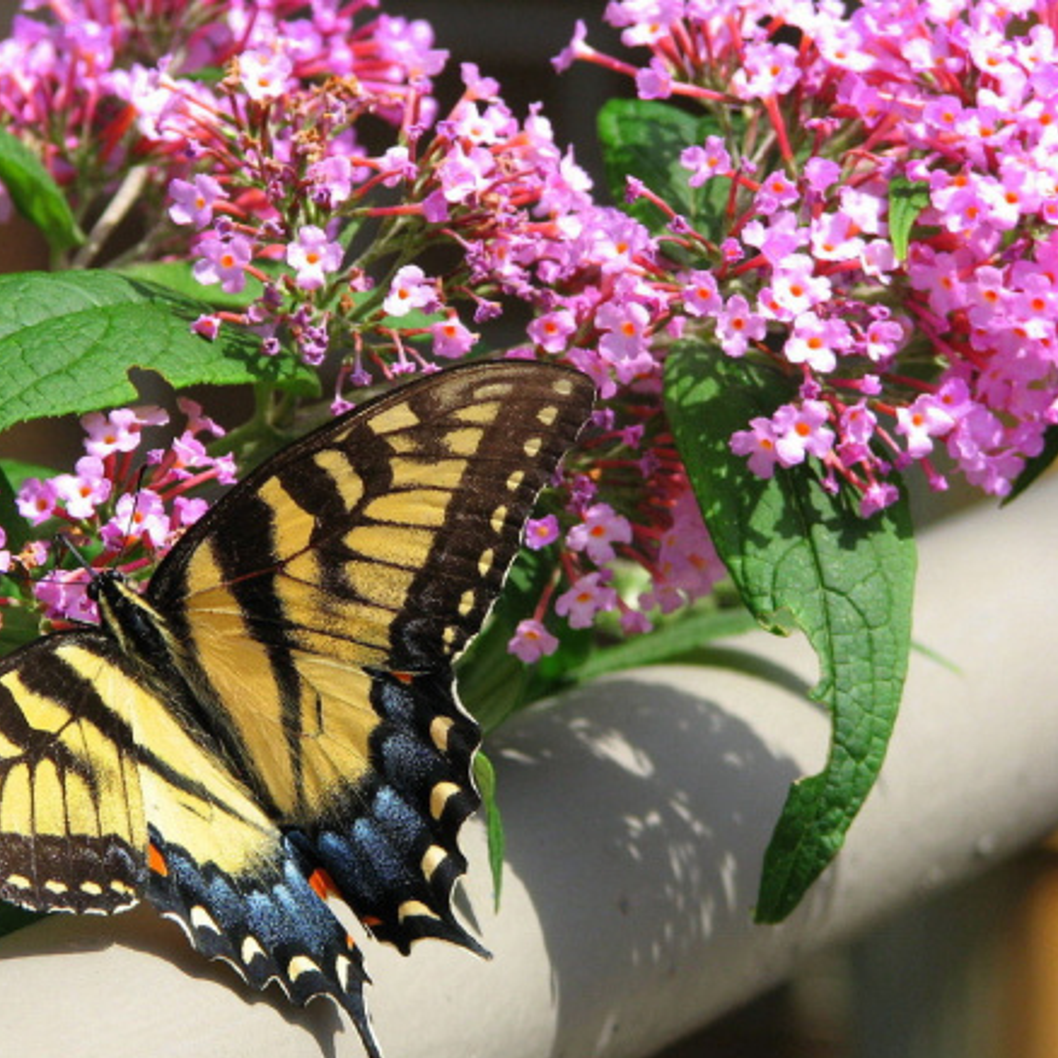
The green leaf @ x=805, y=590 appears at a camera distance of 0.321 m.
